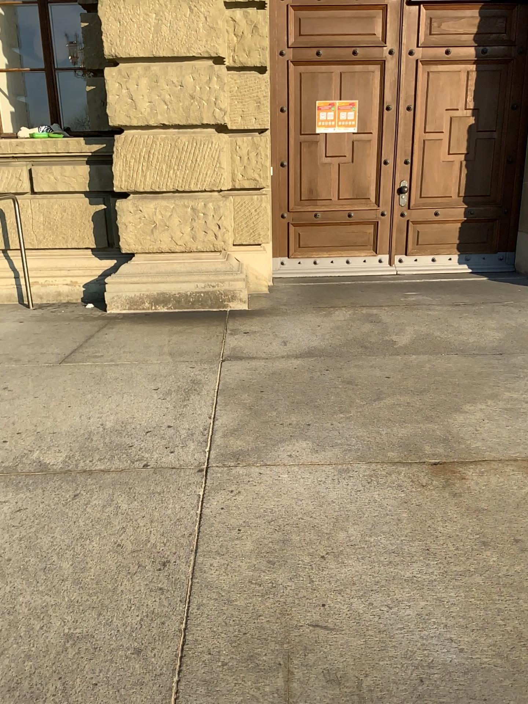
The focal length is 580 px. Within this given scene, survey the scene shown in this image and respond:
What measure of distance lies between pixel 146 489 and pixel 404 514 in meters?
0.97

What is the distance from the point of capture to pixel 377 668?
4.70ft

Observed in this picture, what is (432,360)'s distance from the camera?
3656 mm

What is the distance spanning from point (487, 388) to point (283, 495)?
155 cm

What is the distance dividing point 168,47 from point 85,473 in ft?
11.8

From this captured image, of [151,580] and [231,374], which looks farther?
[231,374]

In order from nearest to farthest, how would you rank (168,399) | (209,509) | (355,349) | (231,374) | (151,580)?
1. (151,580)
2. (209,509)
3. (168,399)
4. (231,374)
5. (355,349)

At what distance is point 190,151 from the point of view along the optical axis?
15.8ft

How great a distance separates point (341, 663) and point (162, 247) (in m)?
4.04

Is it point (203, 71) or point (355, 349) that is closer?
point (355, 349)

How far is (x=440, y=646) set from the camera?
1.50m

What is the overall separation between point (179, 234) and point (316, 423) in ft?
8.92

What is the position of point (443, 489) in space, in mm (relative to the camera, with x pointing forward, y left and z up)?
(2211, -681, -550)

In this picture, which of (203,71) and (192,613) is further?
(203,71)

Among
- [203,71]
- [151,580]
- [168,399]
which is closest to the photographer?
[151,580]

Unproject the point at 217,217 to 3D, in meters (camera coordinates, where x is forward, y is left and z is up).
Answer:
(4.97, 0.39, 1.08)

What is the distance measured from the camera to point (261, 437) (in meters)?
2.66

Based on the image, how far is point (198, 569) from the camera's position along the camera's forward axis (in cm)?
180

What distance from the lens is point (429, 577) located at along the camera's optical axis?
1739mm

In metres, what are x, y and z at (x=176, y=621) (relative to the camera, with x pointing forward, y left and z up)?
(1.59, 0.24, -0.75)

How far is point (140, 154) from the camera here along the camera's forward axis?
4820mm

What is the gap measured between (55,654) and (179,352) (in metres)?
2.50

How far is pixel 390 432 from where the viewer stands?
8.85ft
